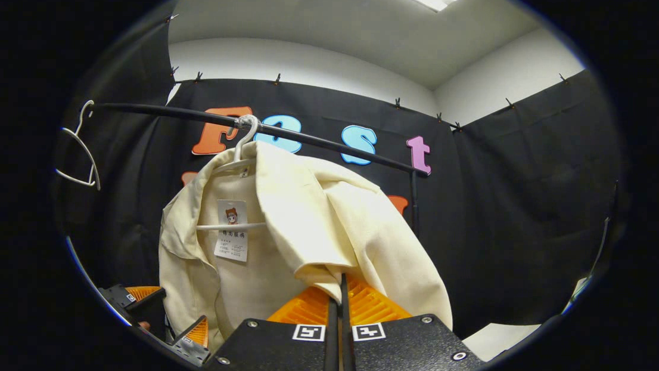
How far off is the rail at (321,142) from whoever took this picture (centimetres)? 34.9 centimetres
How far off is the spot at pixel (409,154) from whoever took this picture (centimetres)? 108.2 centimetres
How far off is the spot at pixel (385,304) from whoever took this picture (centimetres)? 8.5 centimetres
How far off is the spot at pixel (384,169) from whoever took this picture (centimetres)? 101.0 centimetres
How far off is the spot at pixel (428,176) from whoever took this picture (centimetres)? 108.9 centimetres
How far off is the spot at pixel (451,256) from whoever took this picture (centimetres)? 99.1 centimetres
